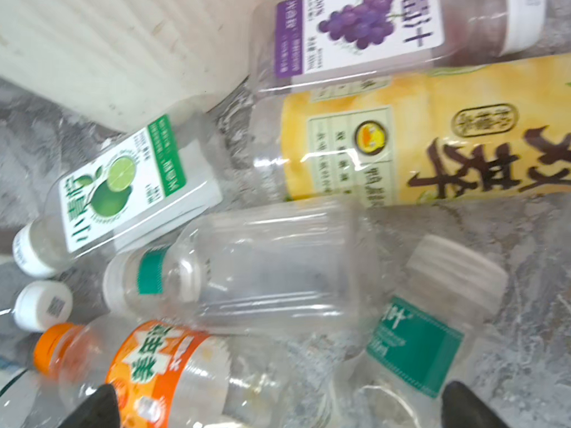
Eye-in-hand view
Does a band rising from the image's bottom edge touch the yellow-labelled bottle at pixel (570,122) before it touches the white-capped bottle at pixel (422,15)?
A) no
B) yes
B

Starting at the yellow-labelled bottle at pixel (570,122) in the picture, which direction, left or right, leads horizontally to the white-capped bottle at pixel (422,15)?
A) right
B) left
B

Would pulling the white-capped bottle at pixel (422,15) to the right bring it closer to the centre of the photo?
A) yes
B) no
B

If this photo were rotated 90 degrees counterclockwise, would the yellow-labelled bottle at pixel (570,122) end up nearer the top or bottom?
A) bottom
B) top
B

